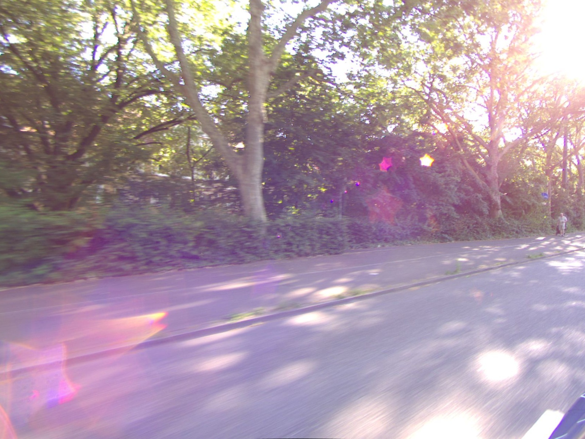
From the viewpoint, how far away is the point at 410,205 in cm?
1942

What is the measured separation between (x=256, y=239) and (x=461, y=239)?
14.3 metres

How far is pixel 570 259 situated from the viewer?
12685mm

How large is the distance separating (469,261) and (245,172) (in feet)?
24.6

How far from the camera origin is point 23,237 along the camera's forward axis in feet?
25.1

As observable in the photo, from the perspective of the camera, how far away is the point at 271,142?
52.9 ft

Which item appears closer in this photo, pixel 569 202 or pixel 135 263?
pixel 135 263

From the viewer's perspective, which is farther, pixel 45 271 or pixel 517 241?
pixel 517 241

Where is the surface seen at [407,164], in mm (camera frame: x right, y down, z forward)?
(6097, -2792, 19132)

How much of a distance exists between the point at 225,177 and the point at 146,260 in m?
6.19

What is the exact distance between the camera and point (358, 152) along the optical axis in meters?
17.1

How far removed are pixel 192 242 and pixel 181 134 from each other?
18.0 metres

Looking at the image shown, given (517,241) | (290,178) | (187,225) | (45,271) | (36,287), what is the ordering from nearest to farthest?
(36,287)
(45,271)
(187,225)
(290,178)
(517,241)

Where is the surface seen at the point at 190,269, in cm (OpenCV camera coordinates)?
(-252, 118, 904)

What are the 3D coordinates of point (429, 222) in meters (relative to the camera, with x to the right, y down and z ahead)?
(7.40, 0.14, 19.41)

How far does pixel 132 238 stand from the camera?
8321 mm

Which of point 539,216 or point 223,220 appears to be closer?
point 223,220

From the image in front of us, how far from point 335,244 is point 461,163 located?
37.7 ft

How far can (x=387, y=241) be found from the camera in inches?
700

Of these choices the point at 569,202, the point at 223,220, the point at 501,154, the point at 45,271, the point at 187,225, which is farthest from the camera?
the point at 569,202

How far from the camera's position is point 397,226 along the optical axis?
1809cm

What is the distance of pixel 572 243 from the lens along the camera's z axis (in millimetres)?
18816

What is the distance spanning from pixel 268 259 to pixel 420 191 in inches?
445
